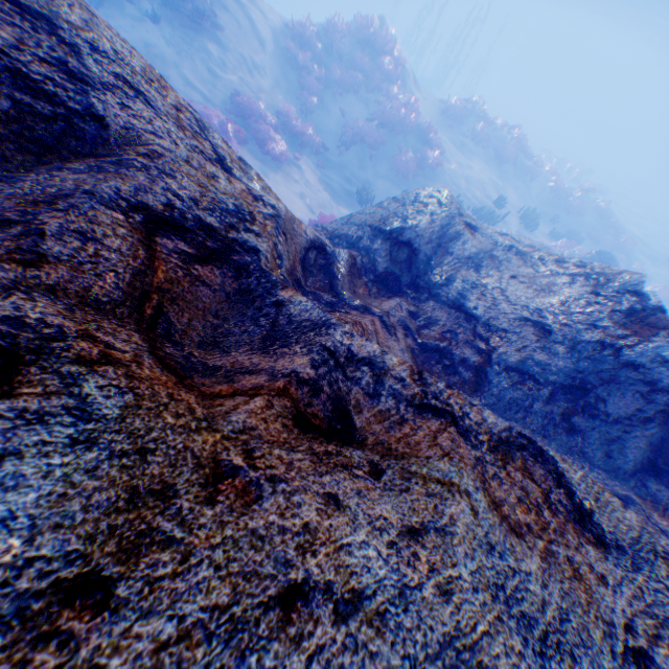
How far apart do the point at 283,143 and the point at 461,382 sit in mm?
11813

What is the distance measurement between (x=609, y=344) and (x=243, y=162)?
15.8 feet

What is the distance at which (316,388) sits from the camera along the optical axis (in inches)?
78.3

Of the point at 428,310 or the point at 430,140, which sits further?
the point at 430,140

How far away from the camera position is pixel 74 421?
992 mm

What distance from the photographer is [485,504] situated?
5.58ft

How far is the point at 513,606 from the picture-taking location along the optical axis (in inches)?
51.4

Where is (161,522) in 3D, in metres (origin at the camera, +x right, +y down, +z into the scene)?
(-0.52, 0.56, 1.01)

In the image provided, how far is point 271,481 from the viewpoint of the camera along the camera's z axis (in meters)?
1.25

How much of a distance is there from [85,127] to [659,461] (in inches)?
238

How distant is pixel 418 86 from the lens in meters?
20.0

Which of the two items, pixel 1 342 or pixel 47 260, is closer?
pixel 1 342

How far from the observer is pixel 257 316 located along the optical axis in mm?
2338

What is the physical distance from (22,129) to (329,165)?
15.7m

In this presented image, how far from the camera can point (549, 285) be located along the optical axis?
5.62m

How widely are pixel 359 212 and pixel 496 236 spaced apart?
322 cm

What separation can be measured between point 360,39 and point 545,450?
70.5 feet

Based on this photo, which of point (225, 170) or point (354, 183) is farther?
point (354, 183)

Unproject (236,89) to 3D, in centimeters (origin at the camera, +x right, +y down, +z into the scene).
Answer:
(-377, -946, 1291)

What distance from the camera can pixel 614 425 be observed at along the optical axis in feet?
12.6

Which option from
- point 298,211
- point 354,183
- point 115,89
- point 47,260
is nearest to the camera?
point 47,260

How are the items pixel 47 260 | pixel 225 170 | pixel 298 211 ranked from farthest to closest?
pixel 298 211
pixel 225 170
pixel 47 260

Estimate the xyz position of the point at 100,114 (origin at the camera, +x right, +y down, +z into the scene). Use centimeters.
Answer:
(-135, -127, 193)
